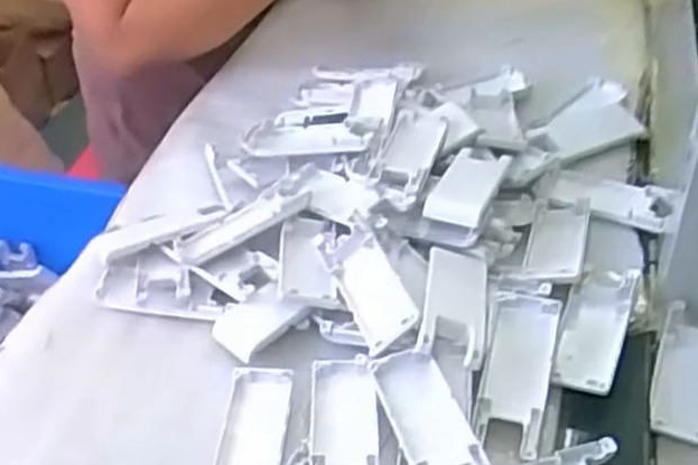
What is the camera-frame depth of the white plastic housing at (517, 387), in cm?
52.0
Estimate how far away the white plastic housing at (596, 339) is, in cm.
54.8
